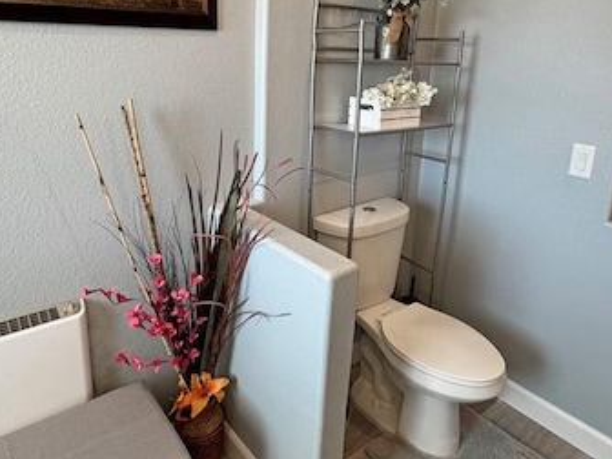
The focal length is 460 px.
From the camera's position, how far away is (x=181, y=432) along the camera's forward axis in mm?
1626

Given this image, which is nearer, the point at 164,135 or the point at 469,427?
the point at 164,135

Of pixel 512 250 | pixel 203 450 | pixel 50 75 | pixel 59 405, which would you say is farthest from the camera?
pixel 512 250

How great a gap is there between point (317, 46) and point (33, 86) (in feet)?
3.01

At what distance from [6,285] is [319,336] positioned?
0.84 meters

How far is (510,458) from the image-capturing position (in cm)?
186

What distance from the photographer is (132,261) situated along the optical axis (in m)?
1.44

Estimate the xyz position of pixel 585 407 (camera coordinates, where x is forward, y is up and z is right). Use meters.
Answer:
(1.87, -0.66, 1.07)

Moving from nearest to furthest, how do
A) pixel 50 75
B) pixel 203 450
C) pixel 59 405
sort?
pixel 50 75 < pixel 59 405 < pixel 203 450

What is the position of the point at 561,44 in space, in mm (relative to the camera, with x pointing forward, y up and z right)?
(1593, 681, 931)

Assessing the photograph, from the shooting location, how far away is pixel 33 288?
1.31 m

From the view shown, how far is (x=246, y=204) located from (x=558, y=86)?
122cm

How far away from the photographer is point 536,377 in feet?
6.58

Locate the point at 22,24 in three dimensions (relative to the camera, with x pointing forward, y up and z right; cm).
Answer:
(107, 51, -69)

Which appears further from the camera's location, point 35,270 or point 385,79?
point 385,79

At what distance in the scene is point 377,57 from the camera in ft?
5.49

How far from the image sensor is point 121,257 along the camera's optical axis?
1.44m

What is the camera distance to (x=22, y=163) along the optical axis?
46.5 inches

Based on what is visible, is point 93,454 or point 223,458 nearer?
point 93,454

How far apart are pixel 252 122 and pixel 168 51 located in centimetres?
37

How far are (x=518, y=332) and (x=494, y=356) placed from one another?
414mm

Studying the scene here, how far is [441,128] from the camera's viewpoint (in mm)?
1963

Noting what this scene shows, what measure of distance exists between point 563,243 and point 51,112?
5.87 ft
